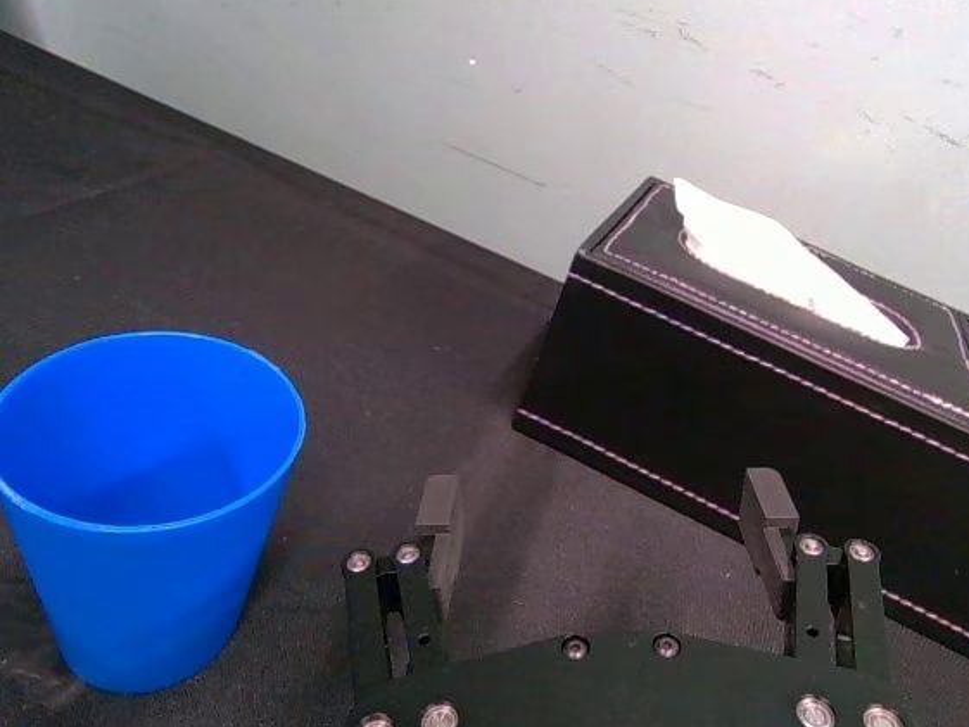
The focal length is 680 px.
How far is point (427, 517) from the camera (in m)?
0.165
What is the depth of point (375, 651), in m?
0.140
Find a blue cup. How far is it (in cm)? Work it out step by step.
Location: (151, 444)
Edges: (152, 332), (152, 689)
Apparent size = 689 − 332 = 357 px
Real size ≈ 9.4 cm
Distance from the camera = focal length × real size ÷ apparent size = 680 × 9.4 ÷ 357 = 17.9 cm
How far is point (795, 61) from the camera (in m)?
0.564
